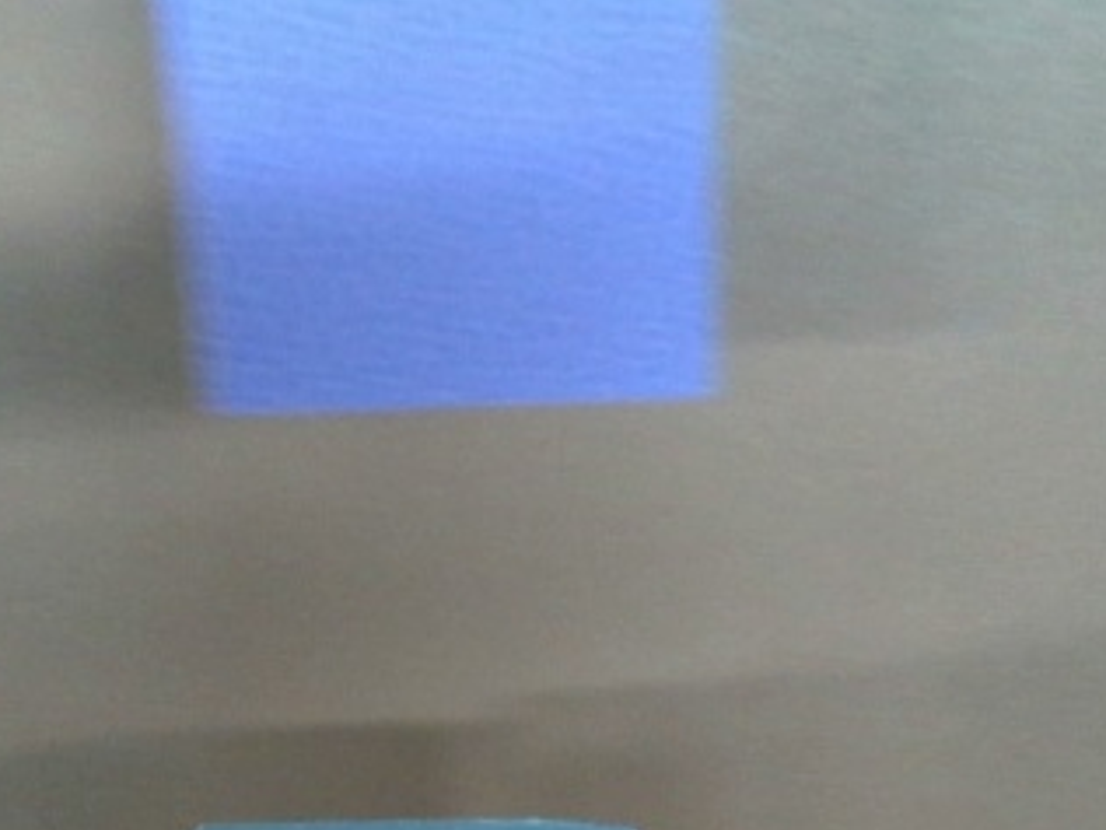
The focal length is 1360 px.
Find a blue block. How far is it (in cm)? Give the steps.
Pixel: (442, 50)
Edge pixels: (171, 133), (713, 110)
Span in pixels = √((713 - 171)² + (133 - 110)²) = 542 px
Real span ≈ 5.9 cm
Distance from the camera = focal length × real span / span in pixels = 1360 × 5.9 / 542 = 14.8 cm
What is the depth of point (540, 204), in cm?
14.7
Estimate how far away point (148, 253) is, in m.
0.21
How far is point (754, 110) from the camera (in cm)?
20.1
